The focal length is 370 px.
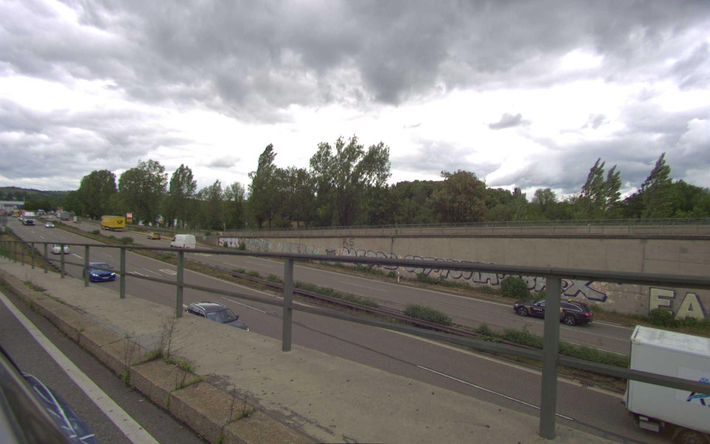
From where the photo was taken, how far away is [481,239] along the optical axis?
34231 mm

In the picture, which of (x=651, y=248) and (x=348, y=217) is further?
(x=348, y=217)

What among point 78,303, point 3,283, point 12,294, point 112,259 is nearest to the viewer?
point 78,303

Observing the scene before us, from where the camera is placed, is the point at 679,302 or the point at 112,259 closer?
the point at 679,302

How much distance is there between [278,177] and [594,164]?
156 ft

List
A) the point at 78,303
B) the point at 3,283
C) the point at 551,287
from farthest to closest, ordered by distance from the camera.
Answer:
1. the point at 551,287
2. the point at 3,283
3. the point at 78,303

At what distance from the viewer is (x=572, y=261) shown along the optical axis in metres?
29.3

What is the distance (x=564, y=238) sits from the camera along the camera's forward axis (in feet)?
97.6

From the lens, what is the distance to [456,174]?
48.5 meters

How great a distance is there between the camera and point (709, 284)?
2413cm

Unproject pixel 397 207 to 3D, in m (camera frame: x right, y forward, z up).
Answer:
(7.03, 54.02, 1.86)

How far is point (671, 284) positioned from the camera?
25.4 metres

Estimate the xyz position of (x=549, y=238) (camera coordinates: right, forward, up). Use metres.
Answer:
(16.49, 30.47, -1.43)

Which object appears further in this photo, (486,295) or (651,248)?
(486,295)

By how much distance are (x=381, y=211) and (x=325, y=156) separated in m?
17.9

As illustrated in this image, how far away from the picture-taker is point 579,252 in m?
29.0

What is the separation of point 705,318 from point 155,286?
40.8 meters

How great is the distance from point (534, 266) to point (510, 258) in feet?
6.74

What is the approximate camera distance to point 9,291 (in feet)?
30.7

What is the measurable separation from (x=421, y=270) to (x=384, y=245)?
5275 mm

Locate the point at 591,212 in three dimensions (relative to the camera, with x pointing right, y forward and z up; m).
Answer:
(24.62, 37.51, 0.83)

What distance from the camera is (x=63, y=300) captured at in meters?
6.99

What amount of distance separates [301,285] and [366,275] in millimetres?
14212
